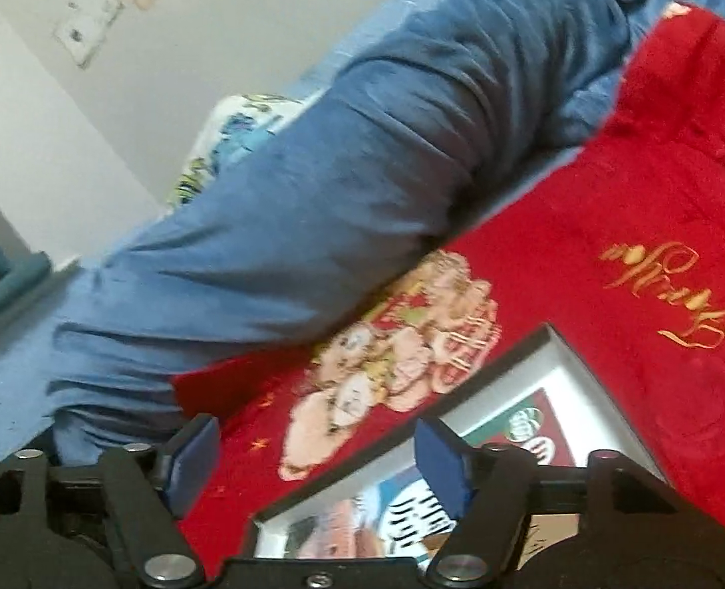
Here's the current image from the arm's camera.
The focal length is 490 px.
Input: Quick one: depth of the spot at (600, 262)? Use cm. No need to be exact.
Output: roughly 42cm
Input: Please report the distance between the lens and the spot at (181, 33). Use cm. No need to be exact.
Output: roughly 115cm
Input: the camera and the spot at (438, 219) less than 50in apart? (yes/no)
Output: yes
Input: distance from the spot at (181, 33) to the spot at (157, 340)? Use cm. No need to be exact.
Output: roughly 93cm
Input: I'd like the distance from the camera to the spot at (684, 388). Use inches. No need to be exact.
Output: roughly 10in
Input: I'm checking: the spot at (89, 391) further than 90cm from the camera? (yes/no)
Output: no
